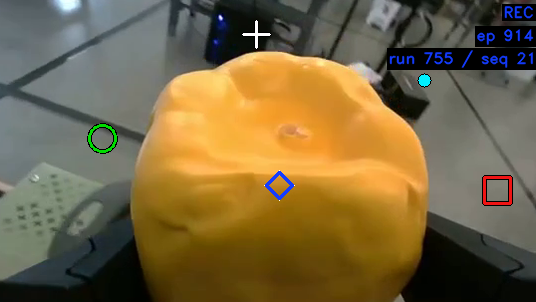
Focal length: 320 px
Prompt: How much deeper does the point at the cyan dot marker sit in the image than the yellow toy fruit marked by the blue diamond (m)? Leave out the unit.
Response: 3.93

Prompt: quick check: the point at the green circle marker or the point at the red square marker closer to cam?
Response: point at the green circle marker

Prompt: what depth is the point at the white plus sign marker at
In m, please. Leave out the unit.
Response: 2.61

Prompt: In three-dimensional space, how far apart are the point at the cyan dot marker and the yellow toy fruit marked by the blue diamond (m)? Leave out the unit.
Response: 4.44

